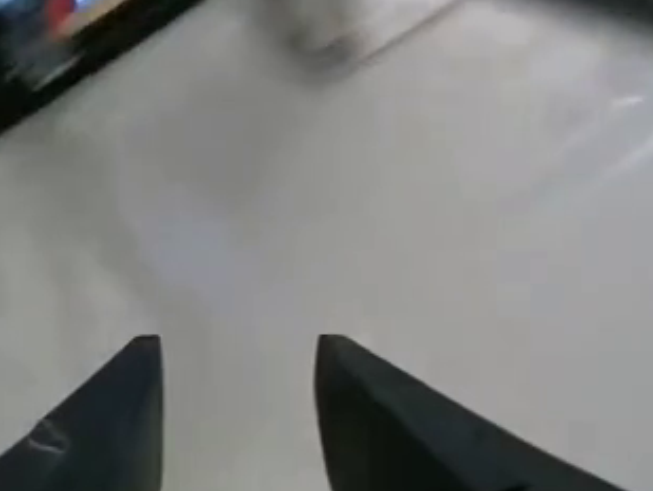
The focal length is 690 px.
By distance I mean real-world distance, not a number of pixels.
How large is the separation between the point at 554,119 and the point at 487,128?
1.33 inches

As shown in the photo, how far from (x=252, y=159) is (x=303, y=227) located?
75 mm

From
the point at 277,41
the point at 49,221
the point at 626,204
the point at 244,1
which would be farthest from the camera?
the point at 244,1

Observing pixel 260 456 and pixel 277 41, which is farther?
pixel 277 41

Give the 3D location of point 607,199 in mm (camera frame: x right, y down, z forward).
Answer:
(130, -21, 359)

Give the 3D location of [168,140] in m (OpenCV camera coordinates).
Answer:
(-0.114, -0.076, 0.485)

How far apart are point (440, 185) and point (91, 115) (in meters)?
0.299

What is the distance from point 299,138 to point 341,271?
0.376 feet

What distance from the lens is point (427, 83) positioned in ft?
1.464

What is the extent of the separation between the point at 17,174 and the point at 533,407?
0.412m

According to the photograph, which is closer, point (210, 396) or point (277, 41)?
point (210, 396)

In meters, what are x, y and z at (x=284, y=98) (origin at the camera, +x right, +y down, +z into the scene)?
(-0.031, -0.101, 0.479)

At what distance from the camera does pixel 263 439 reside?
1.055ft

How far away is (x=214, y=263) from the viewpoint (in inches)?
15.66

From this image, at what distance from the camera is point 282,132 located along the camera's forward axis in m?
0.456

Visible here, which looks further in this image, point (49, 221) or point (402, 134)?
point (49, 221)

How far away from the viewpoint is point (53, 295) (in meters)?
0.417

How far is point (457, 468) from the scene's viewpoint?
0.069 meters

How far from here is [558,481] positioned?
0.224ft

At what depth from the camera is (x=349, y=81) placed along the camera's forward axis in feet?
1.541

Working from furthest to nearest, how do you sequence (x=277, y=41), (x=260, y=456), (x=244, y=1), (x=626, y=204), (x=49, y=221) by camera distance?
(x=244, y=1)
(x=277, y=41)
(x=49, y=221)
(x=626, y=204)
(x=260, y=456)

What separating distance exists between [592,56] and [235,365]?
265 mm

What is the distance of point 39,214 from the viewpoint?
0.474 metres
